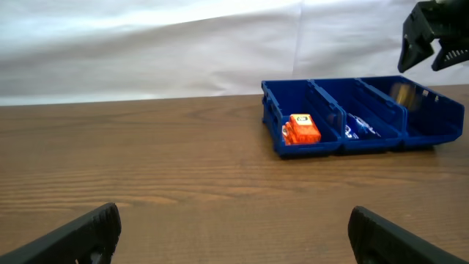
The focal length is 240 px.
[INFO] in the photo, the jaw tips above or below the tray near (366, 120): Below.
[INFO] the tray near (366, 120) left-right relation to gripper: Right.
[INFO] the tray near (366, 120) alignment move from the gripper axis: Right 0.232 meters, then down 0.102 meters.
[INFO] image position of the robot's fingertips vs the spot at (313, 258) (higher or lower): Higher.
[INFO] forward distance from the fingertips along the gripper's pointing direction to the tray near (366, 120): 0.346 meters.
